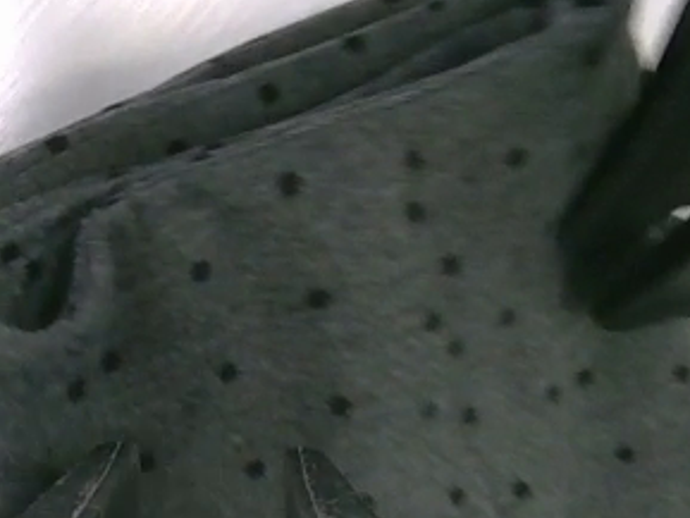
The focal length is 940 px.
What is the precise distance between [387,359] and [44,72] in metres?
0.086

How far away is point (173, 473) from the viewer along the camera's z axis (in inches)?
6.62

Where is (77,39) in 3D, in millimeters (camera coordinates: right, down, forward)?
(-51, -42, 179)

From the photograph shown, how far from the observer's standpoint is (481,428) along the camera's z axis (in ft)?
0.666

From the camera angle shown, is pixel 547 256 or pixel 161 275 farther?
pixel 547 256

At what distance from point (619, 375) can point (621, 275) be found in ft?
0.089

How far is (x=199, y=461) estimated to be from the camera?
17.1 cm

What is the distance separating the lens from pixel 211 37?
0.635 feet

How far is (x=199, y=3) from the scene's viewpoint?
0.631ft

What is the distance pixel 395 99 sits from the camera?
0.189m

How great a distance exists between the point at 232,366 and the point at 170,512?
30 mm

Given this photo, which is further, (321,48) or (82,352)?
(321,48)

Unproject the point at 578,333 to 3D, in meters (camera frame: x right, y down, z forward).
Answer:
(0.053, 0.017, 0.220)

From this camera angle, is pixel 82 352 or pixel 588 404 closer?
pixel 82 352

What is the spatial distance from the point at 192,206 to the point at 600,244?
9.7cm

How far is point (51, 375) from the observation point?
153 mm

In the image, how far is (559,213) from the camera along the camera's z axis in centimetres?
21.3

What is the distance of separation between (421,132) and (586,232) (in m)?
0.049

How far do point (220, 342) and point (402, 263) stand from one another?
41 mm

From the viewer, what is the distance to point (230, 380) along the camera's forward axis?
0.174 meters

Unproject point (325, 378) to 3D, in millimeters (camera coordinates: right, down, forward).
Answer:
(-4, 23, 182)
